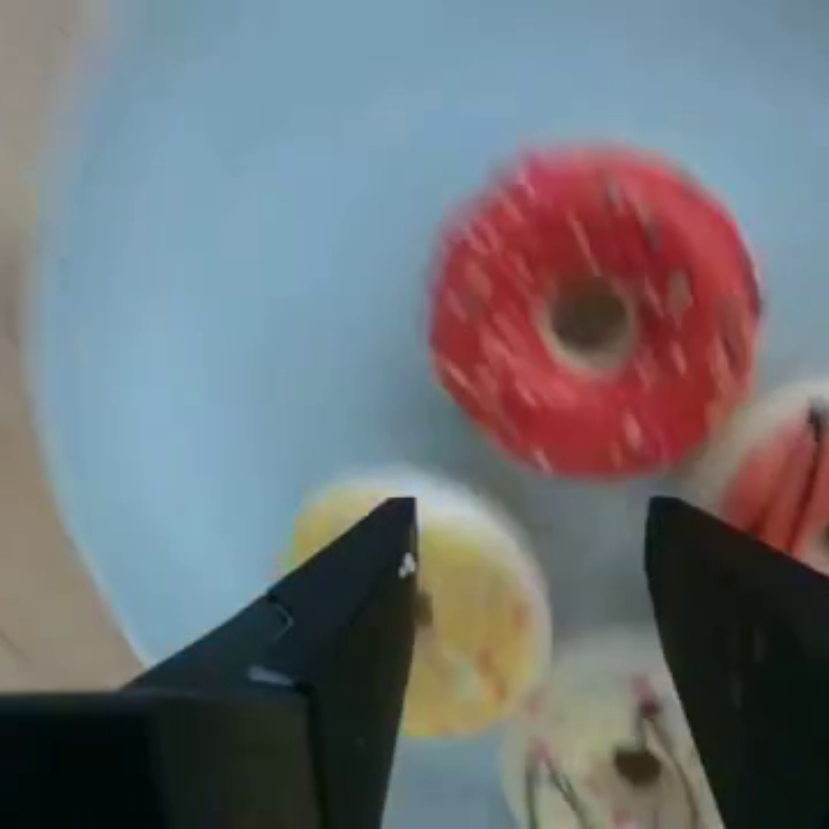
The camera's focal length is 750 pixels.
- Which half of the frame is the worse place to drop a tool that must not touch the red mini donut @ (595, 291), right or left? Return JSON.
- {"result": "right"}
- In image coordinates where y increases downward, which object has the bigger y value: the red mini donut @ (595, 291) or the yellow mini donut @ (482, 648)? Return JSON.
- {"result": "the yellow mini donut"}
